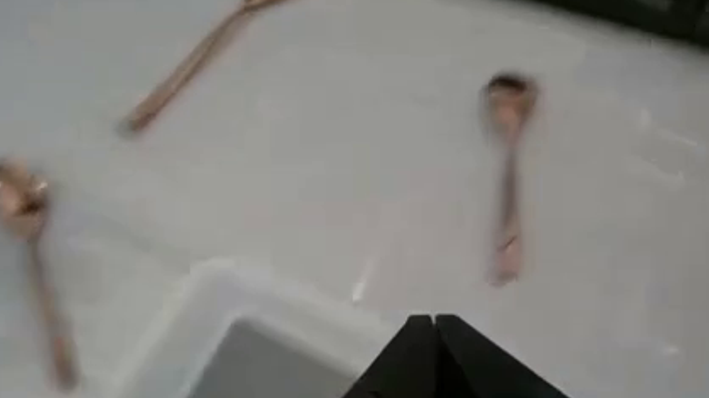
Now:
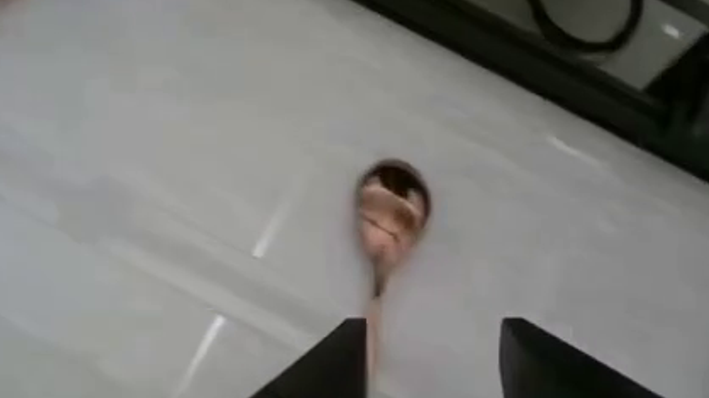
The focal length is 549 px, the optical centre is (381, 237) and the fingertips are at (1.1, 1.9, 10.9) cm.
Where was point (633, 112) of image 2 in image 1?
[668, 21]
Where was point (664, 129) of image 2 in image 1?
[694, 29]
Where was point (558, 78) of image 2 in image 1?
[608, 7]
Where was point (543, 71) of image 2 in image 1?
[596, 4]
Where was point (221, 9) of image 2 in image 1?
[381, 0]
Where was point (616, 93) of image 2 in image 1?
[653, 11]
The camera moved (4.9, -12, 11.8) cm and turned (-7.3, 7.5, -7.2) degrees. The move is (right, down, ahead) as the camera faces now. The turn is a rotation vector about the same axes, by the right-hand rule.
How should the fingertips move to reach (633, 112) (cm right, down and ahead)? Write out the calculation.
Same point in image 1: (668, 21)
Lens distortion: small
Without the rotation = (668, 21) rotated by (7.3, -7.5, 7.2) degrees = (623, -14)
Disparity in y = -14 - 112 = -126 px
Pixels from centre = -14 - 237 = -251 px
Depth = (focal length × move down - pixels from centre × move ahead) / disparity = (549 × (-12) - (-251) × 11.8) / (-126) = (-6588 - (-2961.8)) / (-126) = -3626.2 / (-126) = 28.8 cm
Right of the camera = (x - centre x) × depth / focal length = (633 - 381) × 28.8 / 549 = 13.2 cm
Down from the camera = (y - centre y) × depth / focal length = (112 - 237) × 28.8 / 549 = -6.6 cm
Offset = (right, down, depth) - fingertips = (13.2, -6.6, 28.8) - (1.1, 1.9, 10.9) = (12.1, -8.5, 17.9) cm
If I closed now, would that point be between the fingertips? no
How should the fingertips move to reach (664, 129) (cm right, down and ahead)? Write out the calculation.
Same point in image 1: (694, 29)
Lens distortion: small
Without the rotation = (694, 29) rotated by (7.3, -7.5, 7.2) degrees = (645, -1)
Disparity in y = -1 - 129 = -130 px
Pixels from centre = -1 - 237 = -238 px
Depth = (focal length × move down - pixels from centre × move ahead) / disparity = (549 × (-12) - (-238) × 11.8) / (-130) = (-6588 - (-2808.4)) / (-130) = -3779.6 / (-130) = 29.1 cm
Right of the camera = (x - centre x) × depth / focal length = (664 - 381) × 29.1 / 549 = 15.0 cm
Down from the camera = (y - centre y) × depth / focal length = (129 - 237) × 29.1 / 549 = -5.7 cm
Offset = (right, down, depth) - fingertips = (15.0, -5.7, 29.1) - (1.1, 1.9, 10.9) = (13.9, -7.6, 18.2) cm
If I closed now, would that point be between the fingertips? no
